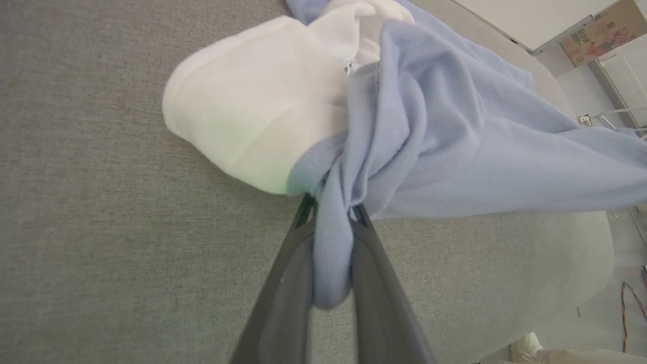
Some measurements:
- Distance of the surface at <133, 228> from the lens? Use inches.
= 4.7
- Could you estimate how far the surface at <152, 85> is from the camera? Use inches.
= 5.4
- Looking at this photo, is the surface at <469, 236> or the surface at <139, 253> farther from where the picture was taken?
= surface at <469, 236>
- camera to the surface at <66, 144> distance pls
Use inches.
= 4.5
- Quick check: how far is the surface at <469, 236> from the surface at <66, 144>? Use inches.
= 11.7
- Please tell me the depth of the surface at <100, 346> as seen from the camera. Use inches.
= 4.2
